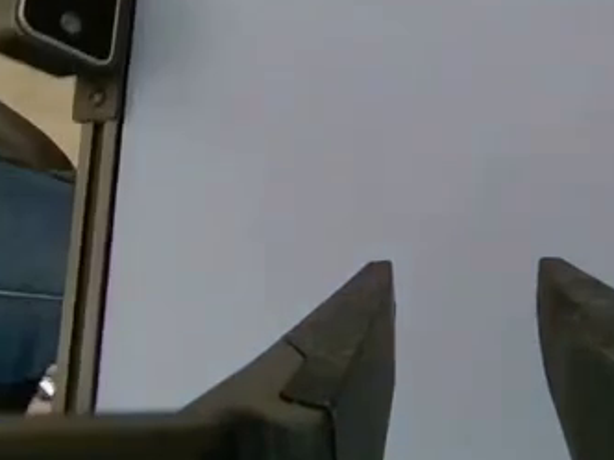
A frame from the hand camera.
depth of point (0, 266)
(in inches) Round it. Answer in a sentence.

Relative to the camera, point (0, 266) sits at a depth of 22 in.

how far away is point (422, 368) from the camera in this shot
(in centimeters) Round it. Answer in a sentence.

From where the picture was taken, point (422, 368) is about 21 cm away.

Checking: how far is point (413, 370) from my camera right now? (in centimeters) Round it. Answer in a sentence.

In camera coordinates, point (413, 370) has a depth of 21 cm.

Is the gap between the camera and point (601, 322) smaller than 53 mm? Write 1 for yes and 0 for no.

0

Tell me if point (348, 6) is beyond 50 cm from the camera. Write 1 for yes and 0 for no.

0

